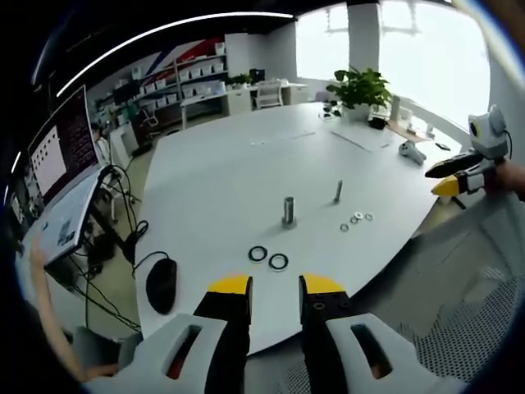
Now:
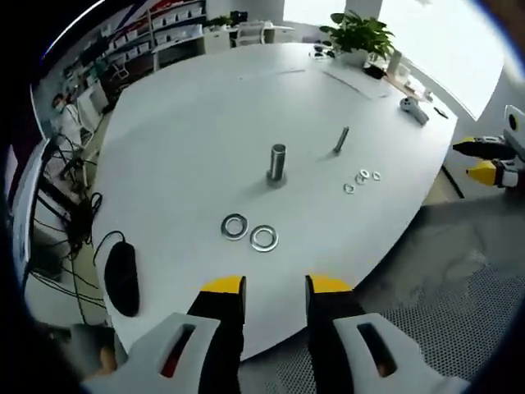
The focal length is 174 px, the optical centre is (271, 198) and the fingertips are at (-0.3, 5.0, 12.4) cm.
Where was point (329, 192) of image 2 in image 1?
[330, 231]
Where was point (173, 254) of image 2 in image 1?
[209, 270]
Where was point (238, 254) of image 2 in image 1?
[260, 272]
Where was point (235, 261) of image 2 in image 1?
[257, 277]
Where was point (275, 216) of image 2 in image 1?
[288, 248]
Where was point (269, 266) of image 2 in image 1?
[282, 281]
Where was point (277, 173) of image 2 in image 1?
[289, 218]
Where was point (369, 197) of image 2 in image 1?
[362, 234]
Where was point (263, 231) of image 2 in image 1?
[278, 258]
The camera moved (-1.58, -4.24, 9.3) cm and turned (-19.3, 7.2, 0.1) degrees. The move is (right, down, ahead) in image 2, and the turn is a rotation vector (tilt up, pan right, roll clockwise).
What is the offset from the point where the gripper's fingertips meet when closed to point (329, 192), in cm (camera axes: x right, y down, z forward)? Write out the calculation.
Match in image 1: (330, 231)
Lens distortion: small
Corrected for the turn = (330, 231) rotated by (19.3, -7.2, -0.1) degrees = (306, 172)
Parallax in x = 306 - 329 = -23 px
Pixels from centre = 306 - 271 = 35 px
Depth = (focal length * move right - pixels from centre * move ahead) / parallax = (174 * (-1.58) - 35 * 9.3) / (-23) = (-274.92 - 325.5) / (-23) = -600.42 / (-23) = 26.1 cm
Right of the camera ≈ 9.1 cm
Down from the camera ≈ -1.0 cm
Offset = (right, down, depth) - fingertips = (9.1, -1.0, 26.1) - (-0.3, 5.0, 12.4) = (9.4, -6.0, 13.7) cm
Would closing now pinch that exact spot? no
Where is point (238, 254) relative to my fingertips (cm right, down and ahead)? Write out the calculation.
Match in image 1: (260, 272)
Lens distortion: too large to triangulate
Depth ≈ 21.2 cm
Right of the camera ≈ -4.2 cm
Down from the camera ≈ 7.1 cm
Offset = (right, down, depth) - fingertips = (-4.2, 7.1, 21.2) - (-0.3, 5.0, 12.4) = (-3.9, 2.1, 8.8) cm
Would closing now pinch that exact spot? no
